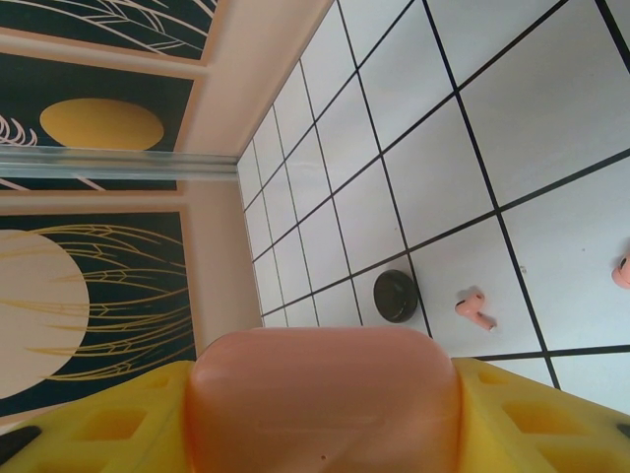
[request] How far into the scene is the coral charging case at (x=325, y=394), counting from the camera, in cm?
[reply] 7.7 cm.
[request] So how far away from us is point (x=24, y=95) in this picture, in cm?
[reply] 53.3 cm.
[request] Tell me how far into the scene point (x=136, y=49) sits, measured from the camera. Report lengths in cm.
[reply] 49.7 cm.
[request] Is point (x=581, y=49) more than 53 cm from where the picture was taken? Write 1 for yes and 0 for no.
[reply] 0
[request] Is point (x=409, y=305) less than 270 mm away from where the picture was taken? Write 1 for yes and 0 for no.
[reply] 0
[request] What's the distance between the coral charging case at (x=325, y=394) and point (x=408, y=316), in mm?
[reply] 290 mm.
